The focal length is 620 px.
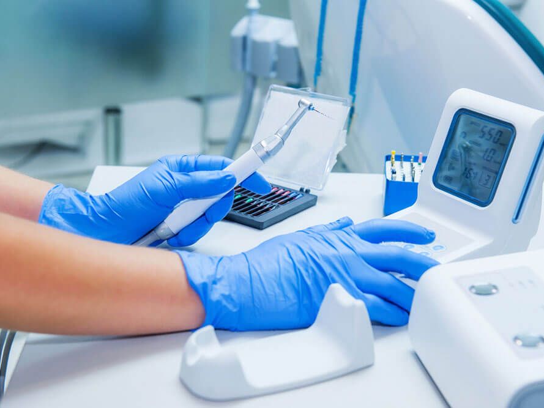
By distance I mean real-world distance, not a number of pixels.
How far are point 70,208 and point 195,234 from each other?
17 cm

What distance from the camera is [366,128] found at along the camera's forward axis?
1294 mm

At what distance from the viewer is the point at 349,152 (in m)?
1.44

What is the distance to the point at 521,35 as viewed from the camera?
96 cm

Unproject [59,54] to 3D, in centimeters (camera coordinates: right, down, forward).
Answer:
(-79, -56, 232)

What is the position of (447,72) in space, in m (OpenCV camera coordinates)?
(0.30, -0.22, 1.05)

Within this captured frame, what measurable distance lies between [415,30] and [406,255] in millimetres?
567

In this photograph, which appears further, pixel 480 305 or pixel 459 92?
pixel 459 92

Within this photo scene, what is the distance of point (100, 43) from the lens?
2.39m

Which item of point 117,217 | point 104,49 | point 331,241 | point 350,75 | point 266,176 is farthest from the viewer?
point 104,49

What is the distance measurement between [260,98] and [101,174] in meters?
1.85

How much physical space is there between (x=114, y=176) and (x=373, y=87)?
54 centimetres

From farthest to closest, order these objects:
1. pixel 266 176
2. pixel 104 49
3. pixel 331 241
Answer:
pixel 104 49
pixel 266 176
pixel 331 241

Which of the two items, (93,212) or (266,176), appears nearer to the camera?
(93,212)

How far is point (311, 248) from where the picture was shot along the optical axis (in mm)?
673

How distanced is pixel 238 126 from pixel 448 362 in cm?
157

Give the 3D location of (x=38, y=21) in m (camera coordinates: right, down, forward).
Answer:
(-0.84, -0.66, 2.25)

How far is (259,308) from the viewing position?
630mm

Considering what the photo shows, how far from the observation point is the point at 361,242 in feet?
2.23

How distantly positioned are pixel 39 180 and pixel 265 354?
0.49m

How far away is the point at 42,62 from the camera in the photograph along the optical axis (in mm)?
2306

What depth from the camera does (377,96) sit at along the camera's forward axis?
1.23 m
